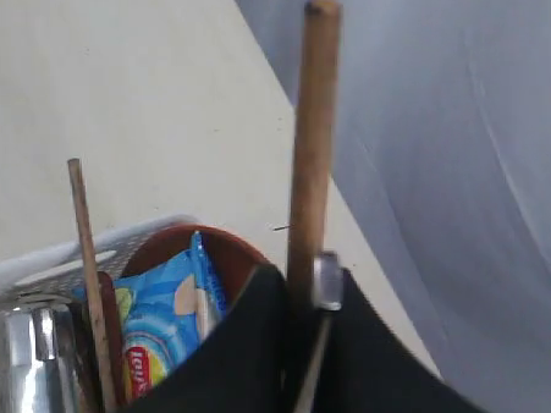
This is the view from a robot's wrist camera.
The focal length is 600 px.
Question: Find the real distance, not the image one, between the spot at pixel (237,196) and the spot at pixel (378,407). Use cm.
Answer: About 41.5cm

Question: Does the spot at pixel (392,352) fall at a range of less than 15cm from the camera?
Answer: Yes

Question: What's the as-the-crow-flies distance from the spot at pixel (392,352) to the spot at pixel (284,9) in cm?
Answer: About 96.5cm

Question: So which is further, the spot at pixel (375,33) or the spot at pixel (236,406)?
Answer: The spot at pixel (375,33)

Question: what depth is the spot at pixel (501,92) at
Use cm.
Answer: About 77.8cm

